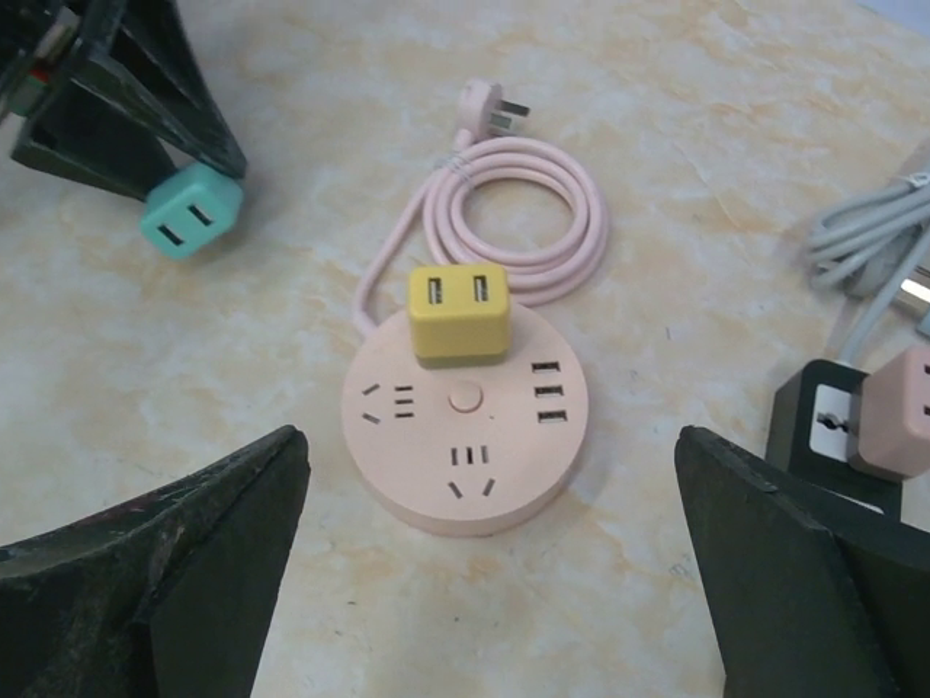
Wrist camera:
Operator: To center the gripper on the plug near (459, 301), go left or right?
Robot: left
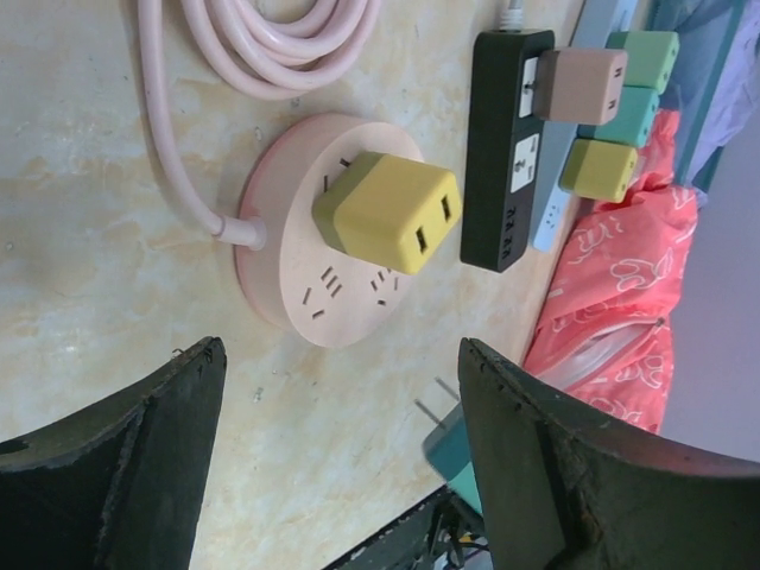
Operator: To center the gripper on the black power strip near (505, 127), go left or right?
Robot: right
